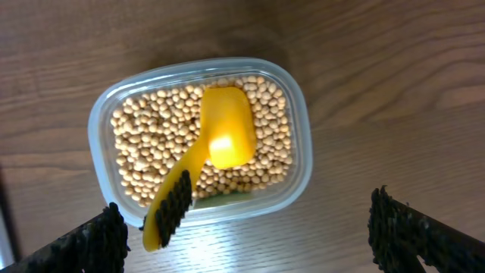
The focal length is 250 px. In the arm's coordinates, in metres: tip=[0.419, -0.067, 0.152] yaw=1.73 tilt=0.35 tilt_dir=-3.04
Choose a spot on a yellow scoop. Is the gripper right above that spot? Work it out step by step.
Yellow scoop: at (224, 144)
Spot straight below the gripper: (237, 167)
Gap right in the picture ≈ -0.010 m
Gap up in the picture ≈ 0.022 m
Picture right, in the arm's axes = (cos(yaw), sin(yaw)) = (cos(1.73), sin(1.73)) = (-0.159, 0.987)
Picture up, in the arm's axes = (-sin(yaw), cos(yaw)) = (-0.987, -0.159)
Move = gap right × picture right + gap up × picture up = -0.010 × (-0.159, 0.987) + 0.022 × (-0.987, -0.159) = (-0.020, -0.013) m
Target = tip + move = (0.419, -0.067) + (-0.020, -0.013) = (0.399, -0.080) m
Length of the move = √((-0.020)² + (-0.013)²) = 0.024 m
Lined up (within 0.02 m)? 0.024 ≥ 0.02, so no
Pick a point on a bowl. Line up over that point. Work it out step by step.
Bowl: at (235, 205)
Spot straight below the gripper: (237, 167)
Gap right in the picture ≈ -0.002 m
Gap up in the picture ≈ -0.026 m
Picture right, in the arm's axes = (cos(yaw), sin(yaw)) = (cos(1.73), sin(1.73)) = (-0.159, 0.987)
Picture up, in the arm's axes = (-sin(yaw), cos(yaw)) = (-0.987, -0.159)
Move = gap right × picture right + gap up × picture up = -0.002 × (-0.159, 0.987) + (-0.026) × (-0.987, -0.159) = (0.026, 0.002) m
Target = tip + move = (0.419, -0.067) + (0.026, 0.002) = (0.445, -0.065) m
Length of the move = √(0.026² + 0.002²) = 0.026 m
Lined up to begin with (within 0.02 m)? 0.026 ≥ 0.02, so no
